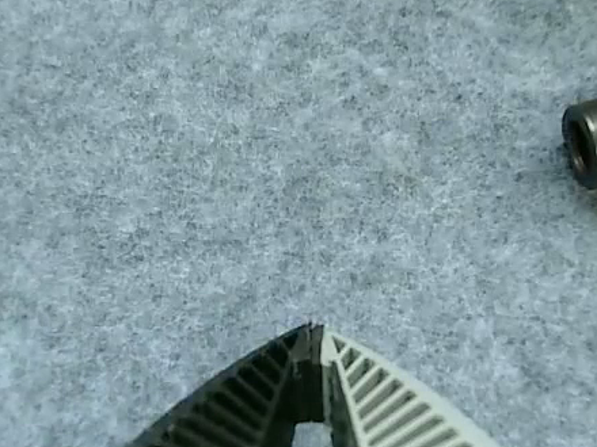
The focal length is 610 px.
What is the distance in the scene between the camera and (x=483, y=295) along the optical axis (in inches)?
4.92

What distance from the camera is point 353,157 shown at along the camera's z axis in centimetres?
13.4

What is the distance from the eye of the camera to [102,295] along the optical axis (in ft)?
0.453

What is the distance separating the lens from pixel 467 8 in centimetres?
13.4

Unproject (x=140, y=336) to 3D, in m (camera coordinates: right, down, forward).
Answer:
(-0.034, 0.025, 0.135)

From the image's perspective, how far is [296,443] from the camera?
0.126 metres

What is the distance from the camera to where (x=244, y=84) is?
5.51 inches

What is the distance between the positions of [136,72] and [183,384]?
71 mm

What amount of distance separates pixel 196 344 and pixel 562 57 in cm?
10.0

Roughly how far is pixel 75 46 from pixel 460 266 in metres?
0.101

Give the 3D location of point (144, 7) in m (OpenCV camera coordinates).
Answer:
(-0.035, -0.049, 0.146)

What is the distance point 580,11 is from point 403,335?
0.079 m

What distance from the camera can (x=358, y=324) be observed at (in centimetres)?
12.8

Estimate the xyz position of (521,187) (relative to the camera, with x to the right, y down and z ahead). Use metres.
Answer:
(0.047, -0.008, 0.127)

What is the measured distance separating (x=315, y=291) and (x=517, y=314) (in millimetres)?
42

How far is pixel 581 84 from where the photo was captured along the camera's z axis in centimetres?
12.8

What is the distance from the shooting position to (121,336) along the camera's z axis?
0.136 metres

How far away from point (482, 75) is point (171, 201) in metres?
0.073
